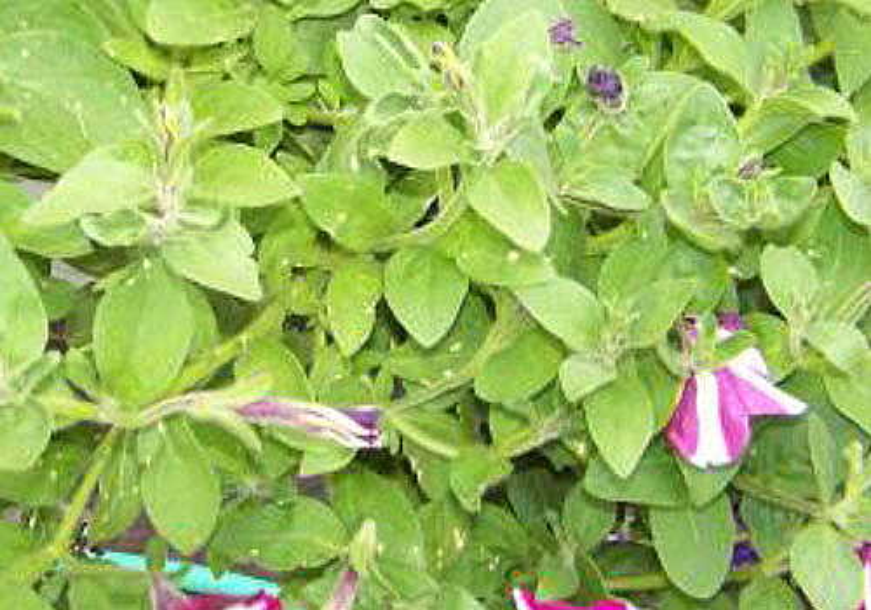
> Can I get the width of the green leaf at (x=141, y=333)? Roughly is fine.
3 centimeters or so.
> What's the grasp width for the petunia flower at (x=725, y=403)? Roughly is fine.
roughly 4 centimeters
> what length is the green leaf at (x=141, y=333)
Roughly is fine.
Probably 4 centimeters.
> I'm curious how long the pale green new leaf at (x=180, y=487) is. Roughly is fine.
I make the pale green new leaf at (x=180, y=487) about 4 centimeters.
